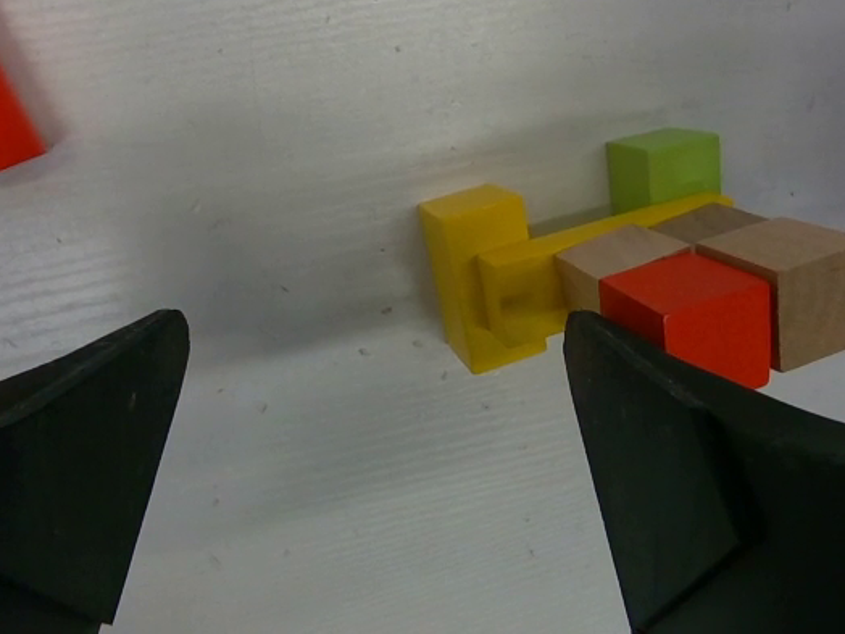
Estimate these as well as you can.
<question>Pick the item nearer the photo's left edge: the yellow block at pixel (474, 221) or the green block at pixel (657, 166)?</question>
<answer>The yellow block.</answer>
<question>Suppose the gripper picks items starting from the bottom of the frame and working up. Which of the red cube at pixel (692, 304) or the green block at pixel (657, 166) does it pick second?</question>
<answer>The green block.</answer>
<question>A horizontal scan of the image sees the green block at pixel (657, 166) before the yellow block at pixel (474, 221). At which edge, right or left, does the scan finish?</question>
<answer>Left.</answer>
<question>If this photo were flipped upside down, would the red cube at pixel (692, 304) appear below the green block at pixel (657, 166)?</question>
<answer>No.</answer>
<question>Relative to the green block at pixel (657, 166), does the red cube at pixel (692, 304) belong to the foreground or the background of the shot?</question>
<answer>The foreground.</answer>
